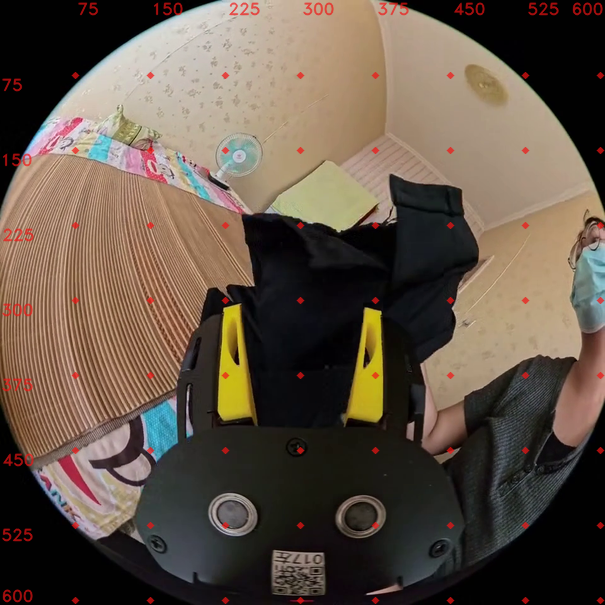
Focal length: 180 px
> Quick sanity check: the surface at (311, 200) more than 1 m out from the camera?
yep
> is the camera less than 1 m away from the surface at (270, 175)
nope
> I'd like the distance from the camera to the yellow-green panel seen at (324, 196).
approximately 2.48 m
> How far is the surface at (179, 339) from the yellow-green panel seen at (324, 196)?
approximately 2.89 m
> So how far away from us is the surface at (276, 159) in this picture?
approximately 1.91 m
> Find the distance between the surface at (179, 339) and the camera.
approximately 0.35 m
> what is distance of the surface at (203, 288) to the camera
approximately 0.53 m
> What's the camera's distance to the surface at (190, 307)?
approximately 0.44 m
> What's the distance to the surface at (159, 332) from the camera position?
approximately 0.32 m
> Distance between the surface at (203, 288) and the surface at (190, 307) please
approximately 0.12 m
